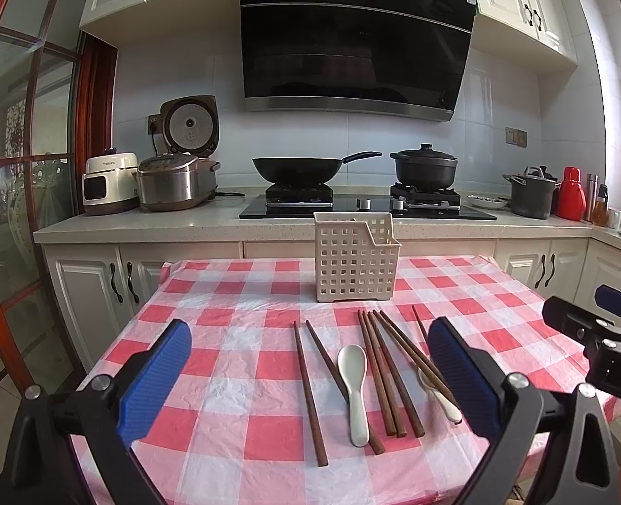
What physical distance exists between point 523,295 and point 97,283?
1.159 meters

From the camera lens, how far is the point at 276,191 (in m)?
0.885

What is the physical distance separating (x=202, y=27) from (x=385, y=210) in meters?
1.176

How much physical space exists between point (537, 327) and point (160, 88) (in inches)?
62.19

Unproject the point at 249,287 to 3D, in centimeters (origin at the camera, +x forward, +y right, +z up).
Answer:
(56.9, -12.2, -7.1)

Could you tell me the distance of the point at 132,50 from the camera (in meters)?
0.964

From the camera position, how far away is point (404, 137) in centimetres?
119.7

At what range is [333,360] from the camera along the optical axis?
14.11 inches

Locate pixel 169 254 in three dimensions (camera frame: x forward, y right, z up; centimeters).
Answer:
(70.7, -37.7, -0.8)

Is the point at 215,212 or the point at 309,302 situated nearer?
the point at 309,302

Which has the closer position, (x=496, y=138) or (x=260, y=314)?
(x=260, y=314)

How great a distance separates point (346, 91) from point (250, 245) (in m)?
0.750

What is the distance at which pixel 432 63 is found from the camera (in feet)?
2.950

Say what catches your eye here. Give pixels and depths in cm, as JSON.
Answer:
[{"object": "red-and-white checked table", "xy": [237, 409], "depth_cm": 27.3}, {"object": "counter", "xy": [199, 226], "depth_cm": 67.4}, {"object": "wok", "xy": [297, 168], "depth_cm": 84.1}, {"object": "black pot", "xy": [425, 165], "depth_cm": 87.1}, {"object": "white perforated utensil basket", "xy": [355, 256], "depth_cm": 48.3}]

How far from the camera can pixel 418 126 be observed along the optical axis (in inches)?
46.58

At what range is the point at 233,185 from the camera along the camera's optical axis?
4.035 ft

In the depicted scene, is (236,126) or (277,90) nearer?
(277,90)

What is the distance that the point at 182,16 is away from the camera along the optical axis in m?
0.823
